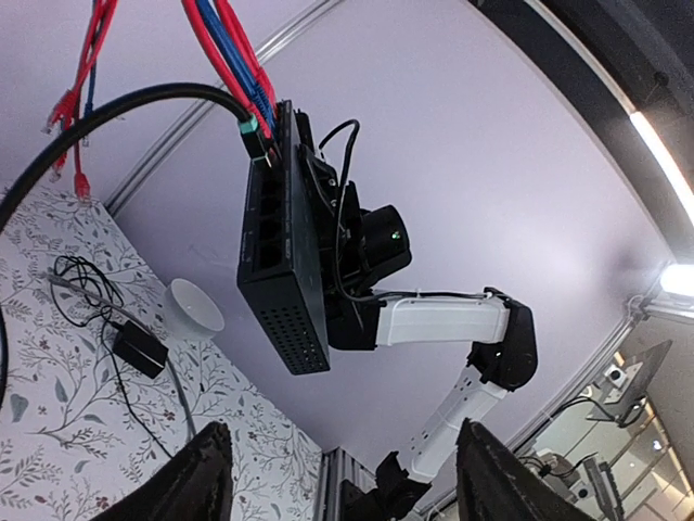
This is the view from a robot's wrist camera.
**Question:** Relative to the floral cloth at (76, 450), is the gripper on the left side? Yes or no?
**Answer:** no

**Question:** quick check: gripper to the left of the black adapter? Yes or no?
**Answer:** no

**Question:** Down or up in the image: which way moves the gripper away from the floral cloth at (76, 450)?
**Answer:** up

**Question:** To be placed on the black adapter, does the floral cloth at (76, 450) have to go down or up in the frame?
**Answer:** up

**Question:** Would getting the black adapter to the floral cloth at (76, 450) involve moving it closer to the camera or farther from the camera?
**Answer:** closer

